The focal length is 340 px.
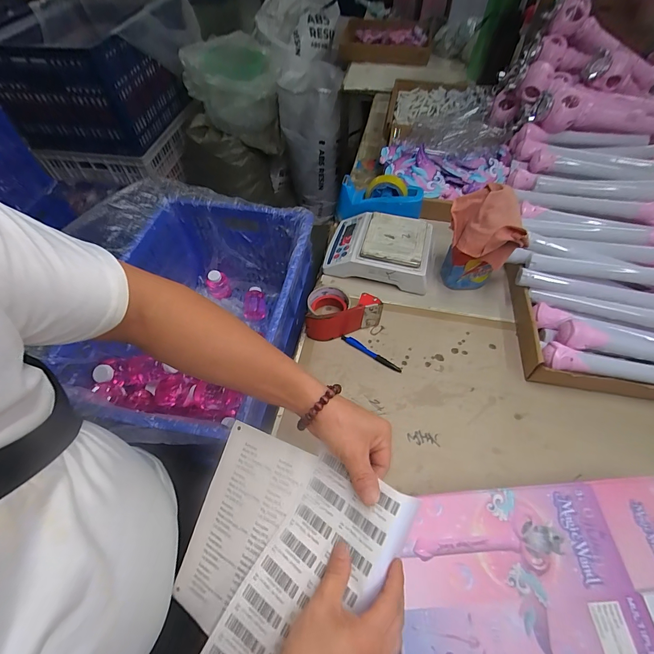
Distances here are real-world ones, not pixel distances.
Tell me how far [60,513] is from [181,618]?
361 millimetres

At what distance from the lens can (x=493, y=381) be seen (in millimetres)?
607

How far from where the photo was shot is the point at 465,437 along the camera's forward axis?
0.549 meters

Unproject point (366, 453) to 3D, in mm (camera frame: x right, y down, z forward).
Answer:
(39, 126, 333)

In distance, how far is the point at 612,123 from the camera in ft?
2.917

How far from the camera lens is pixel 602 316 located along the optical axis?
62.7 cm

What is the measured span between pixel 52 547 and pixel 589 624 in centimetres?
52.7

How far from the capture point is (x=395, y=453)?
0.540 meters

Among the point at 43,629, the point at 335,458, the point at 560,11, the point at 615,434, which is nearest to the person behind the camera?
the point at 43,629

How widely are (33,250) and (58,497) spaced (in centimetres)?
17.6

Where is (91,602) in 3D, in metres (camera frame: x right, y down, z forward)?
(-0.168, 0.197, 0.239)

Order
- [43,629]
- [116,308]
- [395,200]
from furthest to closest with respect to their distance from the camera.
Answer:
[395,200], [116,308], [43,629]

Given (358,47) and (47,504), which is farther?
(358,47)

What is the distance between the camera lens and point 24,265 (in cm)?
22.6

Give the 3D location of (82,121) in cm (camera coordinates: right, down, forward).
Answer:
(-114.9, -96.7, 157.6)

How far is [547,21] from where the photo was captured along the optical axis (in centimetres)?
100.2

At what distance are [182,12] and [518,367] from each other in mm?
2442

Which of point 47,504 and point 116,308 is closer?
point 47,504

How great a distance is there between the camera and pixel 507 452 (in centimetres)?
53.6

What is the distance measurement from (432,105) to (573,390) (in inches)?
45.37

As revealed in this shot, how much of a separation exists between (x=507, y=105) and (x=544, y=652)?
4.166 feet

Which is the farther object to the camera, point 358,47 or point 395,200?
point 358,47

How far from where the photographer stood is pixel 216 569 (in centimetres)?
37.5
